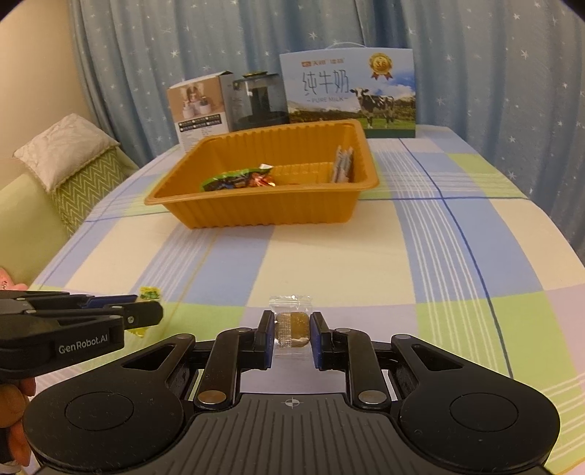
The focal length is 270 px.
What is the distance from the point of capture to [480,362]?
157mm

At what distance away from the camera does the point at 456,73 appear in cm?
51.3

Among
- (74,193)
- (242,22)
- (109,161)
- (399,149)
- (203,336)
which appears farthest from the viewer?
(109,161)

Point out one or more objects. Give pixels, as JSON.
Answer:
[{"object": "clear-wrapped candy", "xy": [291, 325]}]

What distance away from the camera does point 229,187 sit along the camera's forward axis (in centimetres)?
37.6

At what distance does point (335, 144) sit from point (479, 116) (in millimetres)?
503

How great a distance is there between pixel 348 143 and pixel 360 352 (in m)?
0.381

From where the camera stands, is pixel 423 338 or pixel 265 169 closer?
pixel 423 338

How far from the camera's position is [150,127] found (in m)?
1.111

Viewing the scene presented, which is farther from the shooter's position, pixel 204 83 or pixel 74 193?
pixel 74 193

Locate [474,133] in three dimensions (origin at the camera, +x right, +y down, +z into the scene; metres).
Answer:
(0.510, -0.331, 0.584)

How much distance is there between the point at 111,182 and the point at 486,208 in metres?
1.353

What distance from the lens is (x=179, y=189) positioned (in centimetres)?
35.7

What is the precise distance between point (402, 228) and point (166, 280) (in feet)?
0.880

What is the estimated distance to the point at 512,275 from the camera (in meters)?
0.208

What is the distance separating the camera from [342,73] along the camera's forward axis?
45.9cm

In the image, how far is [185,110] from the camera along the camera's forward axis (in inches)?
21.23

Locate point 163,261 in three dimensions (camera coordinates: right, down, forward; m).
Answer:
(-0.154, 0.011, 0.306)
